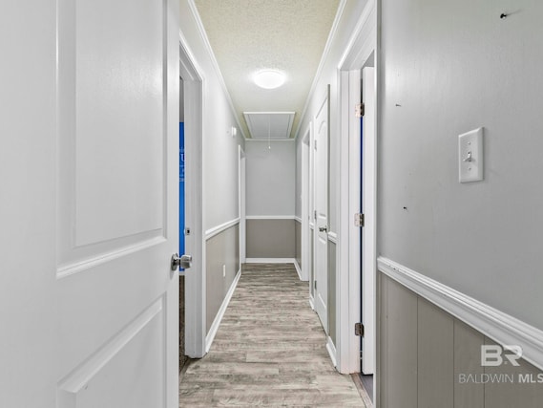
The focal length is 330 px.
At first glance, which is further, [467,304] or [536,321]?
[467,304]

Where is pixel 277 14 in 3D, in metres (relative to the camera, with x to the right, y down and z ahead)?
(0.04, -1.20, 2.12)

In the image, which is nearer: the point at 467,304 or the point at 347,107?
the point at 467,304

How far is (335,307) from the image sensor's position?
2335 millimetres

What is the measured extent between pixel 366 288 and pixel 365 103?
1.16 metres

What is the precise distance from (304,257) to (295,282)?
0.37 metres

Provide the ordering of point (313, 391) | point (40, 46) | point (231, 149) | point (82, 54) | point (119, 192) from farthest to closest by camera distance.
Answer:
point (231, 149), point (313, 391), point (119, 192), point (82, 54), point (40, 46)

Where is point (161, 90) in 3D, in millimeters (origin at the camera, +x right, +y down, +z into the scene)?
(-343, -355, 1044)

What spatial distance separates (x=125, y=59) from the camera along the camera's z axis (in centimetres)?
79

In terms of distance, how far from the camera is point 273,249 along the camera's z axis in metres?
6.02

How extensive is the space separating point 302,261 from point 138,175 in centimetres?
405

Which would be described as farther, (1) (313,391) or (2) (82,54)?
(1) (313,391)

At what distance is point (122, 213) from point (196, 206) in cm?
157

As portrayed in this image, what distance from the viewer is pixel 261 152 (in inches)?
236

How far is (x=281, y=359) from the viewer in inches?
91.4

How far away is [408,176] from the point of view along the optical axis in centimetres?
112

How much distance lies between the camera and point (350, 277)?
2.13m

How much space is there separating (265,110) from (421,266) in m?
3.64

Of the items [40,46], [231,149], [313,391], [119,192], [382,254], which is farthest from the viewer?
[231,149]

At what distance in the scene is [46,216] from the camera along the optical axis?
523 mm

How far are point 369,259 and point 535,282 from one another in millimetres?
1520

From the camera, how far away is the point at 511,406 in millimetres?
660

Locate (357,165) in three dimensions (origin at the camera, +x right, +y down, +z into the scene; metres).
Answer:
(0.55, -0.24, 2.13)
